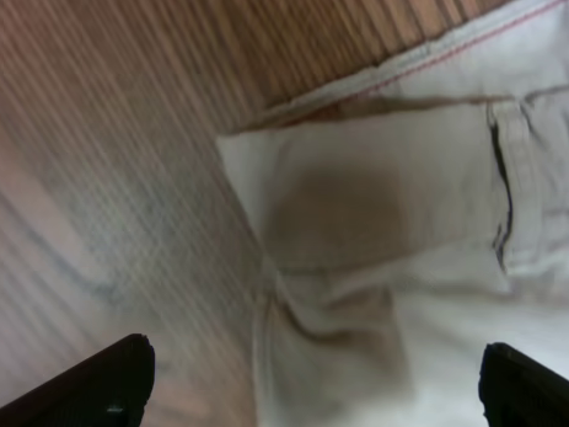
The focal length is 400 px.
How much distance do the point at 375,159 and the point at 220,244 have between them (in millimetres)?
64

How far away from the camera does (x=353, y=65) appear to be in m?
0.13

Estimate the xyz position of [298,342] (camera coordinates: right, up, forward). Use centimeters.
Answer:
(0.6, -5.1, 15.8)

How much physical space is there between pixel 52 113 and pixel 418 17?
12.8cm

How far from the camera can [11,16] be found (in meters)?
0.14

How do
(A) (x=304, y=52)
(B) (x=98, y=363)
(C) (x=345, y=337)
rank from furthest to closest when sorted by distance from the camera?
(C) (x=345, y=337), (A) (x=304, y=52), (B) (x=98, y=363)

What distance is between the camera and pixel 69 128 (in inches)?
5.70

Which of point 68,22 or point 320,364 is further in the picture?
point 320,364

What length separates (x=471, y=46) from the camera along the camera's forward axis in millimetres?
128

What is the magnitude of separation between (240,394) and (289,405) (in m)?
0.02

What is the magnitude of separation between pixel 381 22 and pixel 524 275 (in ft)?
0.35

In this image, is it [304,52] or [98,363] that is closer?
[98,363]

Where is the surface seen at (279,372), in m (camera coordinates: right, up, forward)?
(-0.002, -0.064, 0.162)

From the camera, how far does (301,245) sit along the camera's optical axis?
5.86 inches

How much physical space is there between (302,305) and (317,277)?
1.3cm

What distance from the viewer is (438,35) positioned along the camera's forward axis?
0.13 meters

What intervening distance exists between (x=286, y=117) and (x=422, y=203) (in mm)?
57

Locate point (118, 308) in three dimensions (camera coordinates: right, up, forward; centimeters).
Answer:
(-6.4, -3.7, 16.0)

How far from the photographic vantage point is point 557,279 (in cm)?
14.4

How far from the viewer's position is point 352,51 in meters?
0.13

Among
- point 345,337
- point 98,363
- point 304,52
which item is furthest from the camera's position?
point 345,337

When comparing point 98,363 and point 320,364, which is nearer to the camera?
point 98,363

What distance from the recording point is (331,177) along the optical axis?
14.2 centimetres
